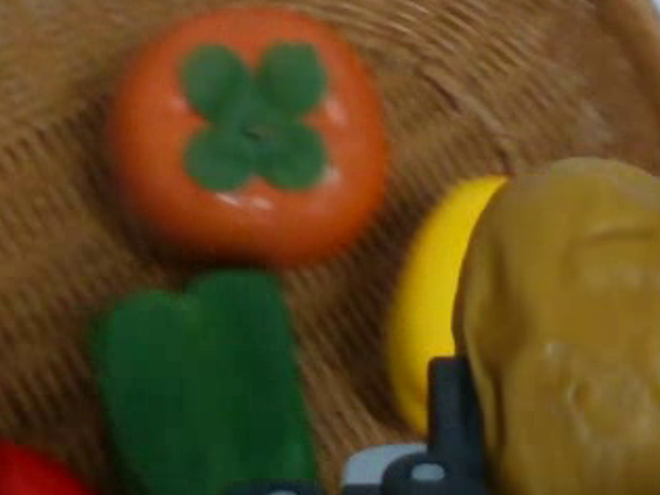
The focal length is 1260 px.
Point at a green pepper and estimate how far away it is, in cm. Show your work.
Position in the image: (195, 366)
Opposite edges: (112, 436), (301, 389)
Span in pixels = sqrt((301 - 112)**2 + (436 - 389)**2) = 195 px
Real span ~ 5.5 cm
Depth = focal length * real span / span in pixels = 1260 * 5.5 / 195 = 35.5 cm
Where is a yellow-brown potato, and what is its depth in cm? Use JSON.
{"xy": [629, 309], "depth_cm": 16.8}
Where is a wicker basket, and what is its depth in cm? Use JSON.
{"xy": [512, 40], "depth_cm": 46.4}
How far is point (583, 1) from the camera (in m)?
0.447
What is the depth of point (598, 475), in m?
0.161
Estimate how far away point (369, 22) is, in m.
0.471
